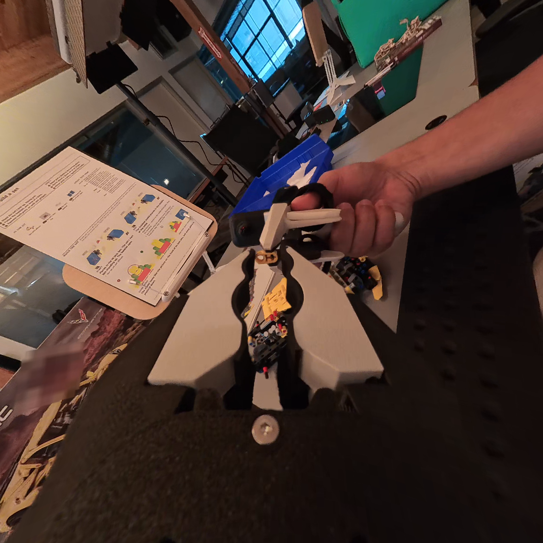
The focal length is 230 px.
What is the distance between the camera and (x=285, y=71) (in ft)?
16.262

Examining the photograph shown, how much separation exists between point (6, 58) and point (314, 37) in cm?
421.9

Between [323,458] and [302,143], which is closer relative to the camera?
[323,458]

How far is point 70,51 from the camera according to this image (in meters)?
0.572

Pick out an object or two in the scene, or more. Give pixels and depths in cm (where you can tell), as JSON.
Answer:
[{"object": "blue bin", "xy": [290, 173]}, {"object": "white table", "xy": [382, 303], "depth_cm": 28.9}, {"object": "instruction sheet", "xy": [103, 223], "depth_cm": 56.6}]

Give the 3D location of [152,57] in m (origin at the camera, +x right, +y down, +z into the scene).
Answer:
(-2.183, -3.927, 4.182)

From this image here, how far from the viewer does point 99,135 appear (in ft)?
11.990

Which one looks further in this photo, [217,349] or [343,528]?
[217,349]

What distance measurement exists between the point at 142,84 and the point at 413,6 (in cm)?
475.3

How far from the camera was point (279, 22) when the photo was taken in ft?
15.098

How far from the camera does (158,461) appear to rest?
45mm

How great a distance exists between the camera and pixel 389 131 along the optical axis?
552mm

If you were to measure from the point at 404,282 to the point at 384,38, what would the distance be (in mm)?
1285

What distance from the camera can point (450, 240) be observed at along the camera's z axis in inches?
10.00

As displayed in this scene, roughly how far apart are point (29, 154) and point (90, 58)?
3.608 m

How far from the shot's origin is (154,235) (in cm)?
59.6

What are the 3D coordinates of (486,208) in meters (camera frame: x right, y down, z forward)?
(0.235, -0.069, 0.249)

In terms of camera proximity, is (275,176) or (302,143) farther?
(275,176)
